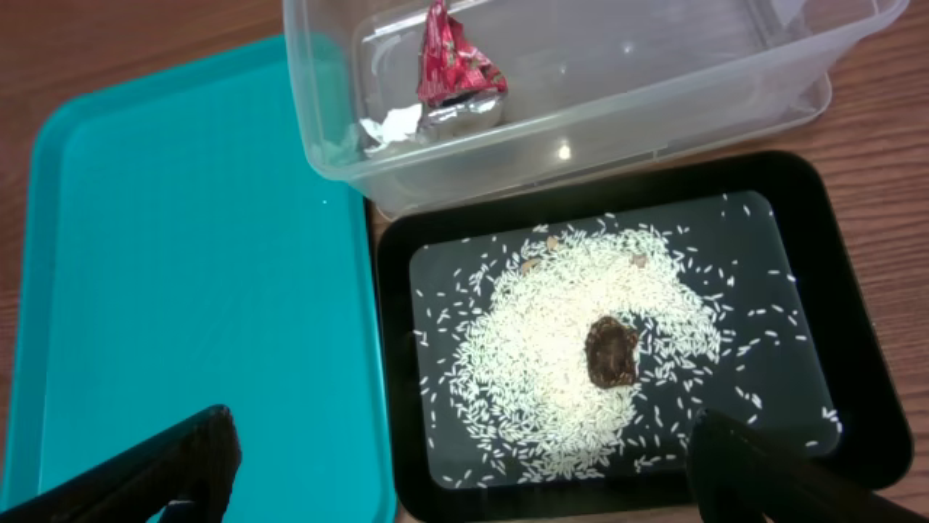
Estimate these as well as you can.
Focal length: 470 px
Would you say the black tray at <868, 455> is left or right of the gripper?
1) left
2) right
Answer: 2) right
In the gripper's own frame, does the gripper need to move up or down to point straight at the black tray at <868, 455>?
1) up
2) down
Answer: 2) down
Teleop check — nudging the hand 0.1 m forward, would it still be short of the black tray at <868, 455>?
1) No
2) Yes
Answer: 2) Yes
